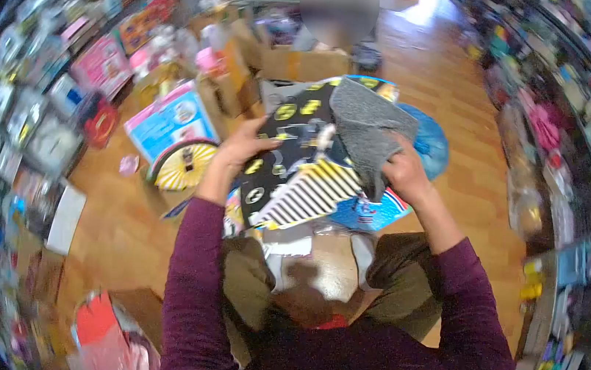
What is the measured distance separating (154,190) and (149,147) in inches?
7.32

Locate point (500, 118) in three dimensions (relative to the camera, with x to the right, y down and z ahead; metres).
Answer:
(1.276, -0.416, 0.918)

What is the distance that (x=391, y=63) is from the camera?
1241mm

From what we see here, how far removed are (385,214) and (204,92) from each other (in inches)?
34.76

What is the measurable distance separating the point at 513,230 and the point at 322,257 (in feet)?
3.308

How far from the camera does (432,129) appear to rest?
34.74 inches

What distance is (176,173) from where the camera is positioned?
2.832 ft

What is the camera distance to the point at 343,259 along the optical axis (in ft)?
2.620

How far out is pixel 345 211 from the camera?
87.1 cm

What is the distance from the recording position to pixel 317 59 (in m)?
0.832

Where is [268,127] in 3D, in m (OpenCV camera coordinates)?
(-0.048, -0.100, 0.389)

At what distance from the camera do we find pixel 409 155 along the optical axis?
1.075 feet

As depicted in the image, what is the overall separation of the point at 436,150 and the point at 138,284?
1.503 m

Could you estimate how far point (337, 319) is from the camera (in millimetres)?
637

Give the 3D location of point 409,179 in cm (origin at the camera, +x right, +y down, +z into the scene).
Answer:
(18.1, -0.8, 32.8)

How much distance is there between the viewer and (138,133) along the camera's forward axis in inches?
26.99

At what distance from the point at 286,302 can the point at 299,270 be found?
0.129m
